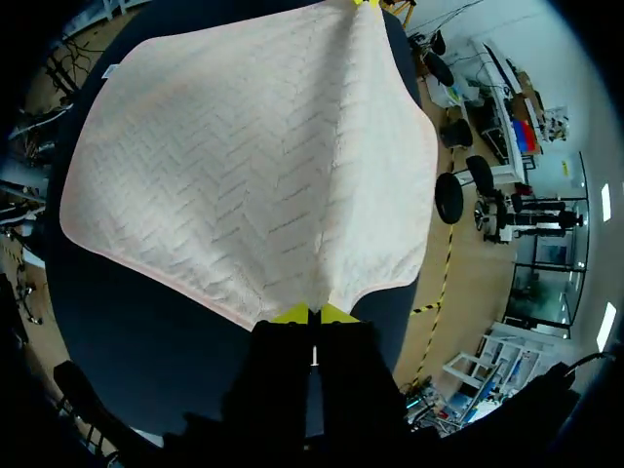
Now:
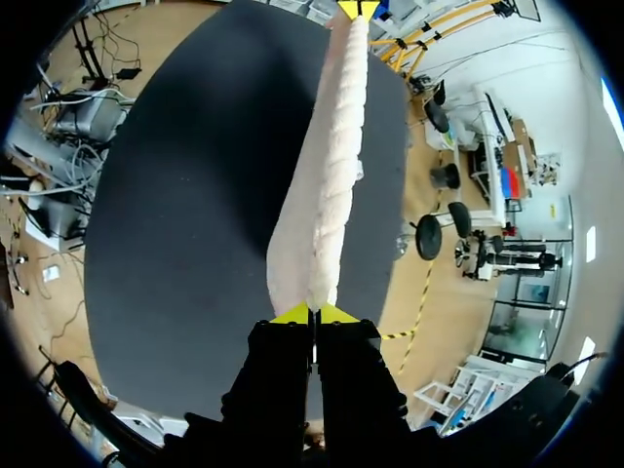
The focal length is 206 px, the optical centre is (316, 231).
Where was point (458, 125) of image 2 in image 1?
[461, 80]
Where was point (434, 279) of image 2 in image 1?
[456, 244]
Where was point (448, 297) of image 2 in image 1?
[472, 263]
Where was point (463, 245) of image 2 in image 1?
[482, 206]
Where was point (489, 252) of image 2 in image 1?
[509, 212]
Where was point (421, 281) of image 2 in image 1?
[444, 248]
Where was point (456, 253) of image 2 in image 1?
[476, 215]
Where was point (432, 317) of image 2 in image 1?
[457, 285]
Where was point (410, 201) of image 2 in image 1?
hidden
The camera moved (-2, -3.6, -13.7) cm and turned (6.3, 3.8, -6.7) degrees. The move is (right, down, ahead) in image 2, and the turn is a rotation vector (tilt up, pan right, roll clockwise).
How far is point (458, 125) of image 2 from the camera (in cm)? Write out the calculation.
Match in image 1: (461, 80)
Lens distortion: too large to triangulate
Depth by eye ≈ 180.4 cm
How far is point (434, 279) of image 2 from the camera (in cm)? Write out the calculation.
Match in image 1: (456, 244)
Lens distortion: too large to triangulate
Depth by eye ≈ 179.2 cm
